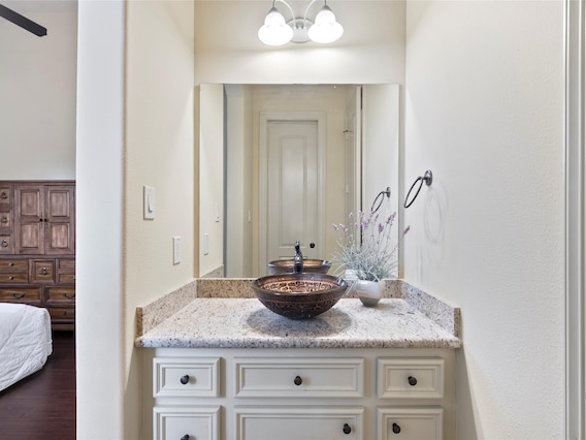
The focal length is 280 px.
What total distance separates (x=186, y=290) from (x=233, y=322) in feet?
1.23

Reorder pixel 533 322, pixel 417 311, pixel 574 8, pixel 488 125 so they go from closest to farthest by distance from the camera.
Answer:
pixel 574 8, pixel 533 322, pixel 488 125, pixel 417 311

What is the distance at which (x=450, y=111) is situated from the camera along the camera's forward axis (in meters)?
1.09

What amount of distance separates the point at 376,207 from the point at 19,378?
3.16 metres

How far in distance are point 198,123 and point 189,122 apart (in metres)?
0.08

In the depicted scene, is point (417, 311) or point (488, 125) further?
point (417, 311)

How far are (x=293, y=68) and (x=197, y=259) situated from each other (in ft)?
3.98

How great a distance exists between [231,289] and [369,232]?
33.3 inches

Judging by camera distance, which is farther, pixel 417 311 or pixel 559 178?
pixel 417 311

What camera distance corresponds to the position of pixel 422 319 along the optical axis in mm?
1236

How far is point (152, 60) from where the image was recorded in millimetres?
1133

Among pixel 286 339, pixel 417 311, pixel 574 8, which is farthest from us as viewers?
pixel 417 311

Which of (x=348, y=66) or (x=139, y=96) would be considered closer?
(x=139, y=96)

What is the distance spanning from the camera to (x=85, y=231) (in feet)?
3.15

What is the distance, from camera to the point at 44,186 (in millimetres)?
3169

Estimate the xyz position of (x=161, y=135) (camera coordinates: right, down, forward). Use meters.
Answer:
(-0.57, -0.36, 1.21)

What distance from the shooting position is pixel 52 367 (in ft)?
8.61

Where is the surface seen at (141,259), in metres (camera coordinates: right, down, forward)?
(-0.57, 0.15, 1.05)

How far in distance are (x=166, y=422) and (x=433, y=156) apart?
4.98 feet

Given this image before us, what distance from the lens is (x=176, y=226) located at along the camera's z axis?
1.36m

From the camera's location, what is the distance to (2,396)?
222 centimetres

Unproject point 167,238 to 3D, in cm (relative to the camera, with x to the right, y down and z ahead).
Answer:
(-57, 8, 126)

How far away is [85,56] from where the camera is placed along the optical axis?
3.15 feet
